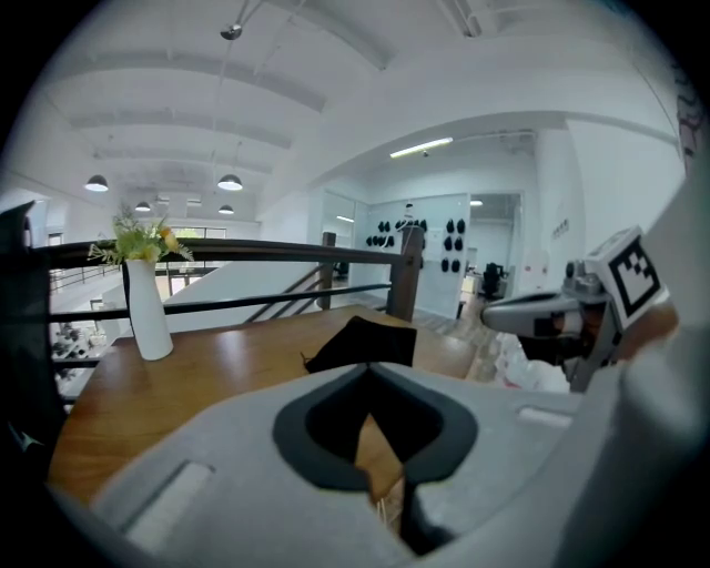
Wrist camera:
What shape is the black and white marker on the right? The marker is square.
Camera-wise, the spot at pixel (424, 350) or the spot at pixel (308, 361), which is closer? spot at pixel (308, 361)
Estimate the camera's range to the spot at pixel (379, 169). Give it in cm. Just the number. 386.6
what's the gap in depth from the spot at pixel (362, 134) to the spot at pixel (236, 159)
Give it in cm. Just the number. 137.6
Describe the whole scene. A gripper is held over a wooden table that stands next to a dark railing on an upper level. A white vase of flowers and a black, soft-looking item are on the table. Behind them is a large white room with hanging lamps and a wall where rows of dark objects are hung.
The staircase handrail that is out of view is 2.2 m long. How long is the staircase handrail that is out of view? 2.2 m
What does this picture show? It shows a wooden table with a white vase of flowers and a dark cloth-like item on it, beside a railing in a bright indoor space, seen from a gripper's camera.
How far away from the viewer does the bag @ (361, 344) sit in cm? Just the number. 46.1
